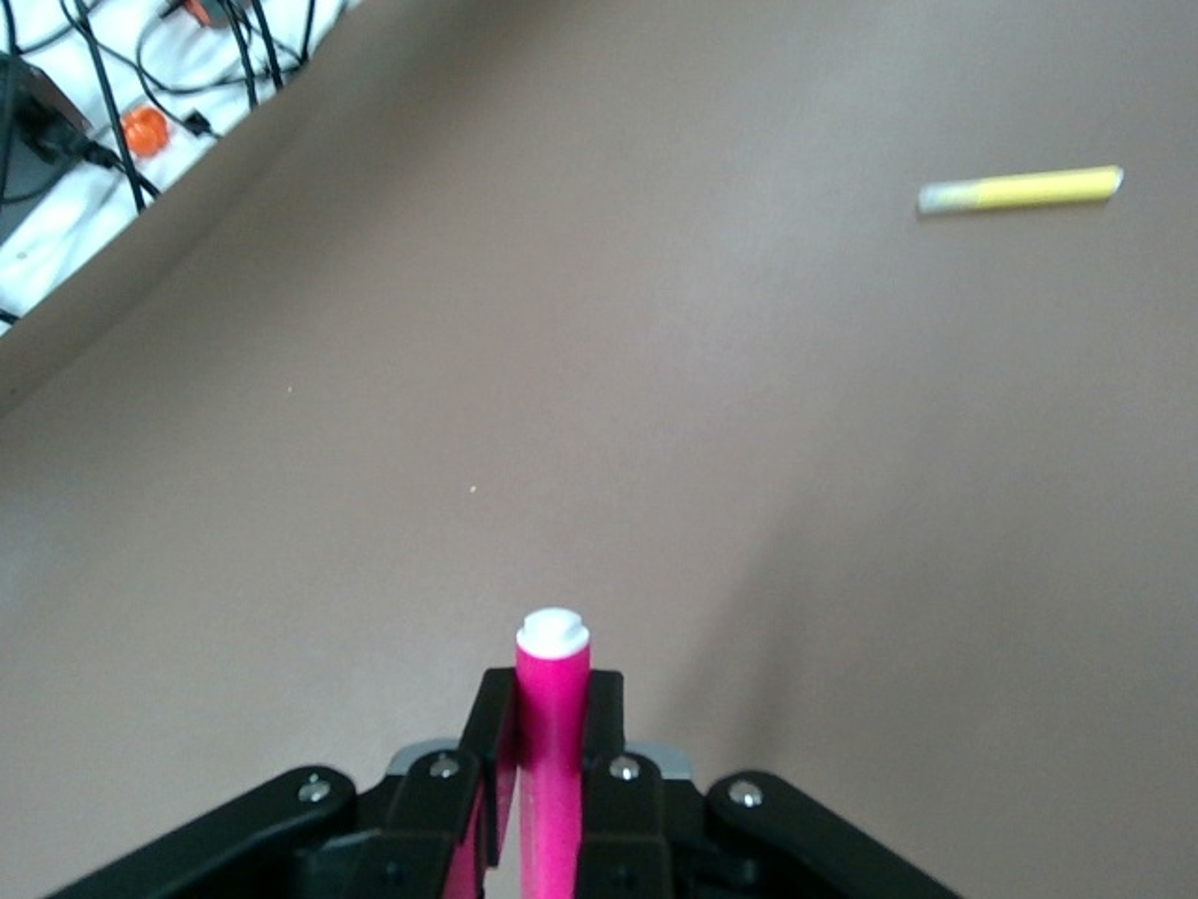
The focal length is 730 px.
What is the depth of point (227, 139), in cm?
50.4
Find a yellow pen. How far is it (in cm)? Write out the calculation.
Position in the image: (1079, 186)
Edge pixels: (917, 202), (1120, 182)
Size in pixels = sqrt((1120 - 917)**2 + (202 - 182)**2) = 204 px
Actual size ~ 13.4 cm
Distance = focal length * actual size / size in pixels = 730 * 13.4 / 204 = 48.0 cm
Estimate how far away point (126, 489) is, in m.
0.423
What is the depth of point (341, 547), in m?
0.412
